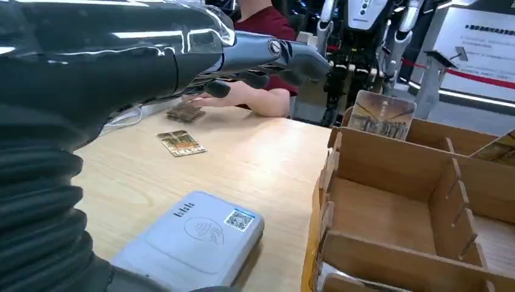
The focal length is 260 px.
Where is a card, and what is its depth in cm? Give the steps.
Pixel: (381, 115)
Opposite edges: (353, 108), (410, 121)
Apparent size = √((410 - 353)² + (121 - 108)²) = 58 px
True size ≈ 5.2 cm
Depth = focal length · true size / apparent size = 260 · 5.2 / 58 = 23.3 cm
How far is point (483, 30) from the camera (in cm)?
450.6
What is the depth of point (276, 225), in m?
0.281
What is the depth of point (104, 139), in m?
0.399
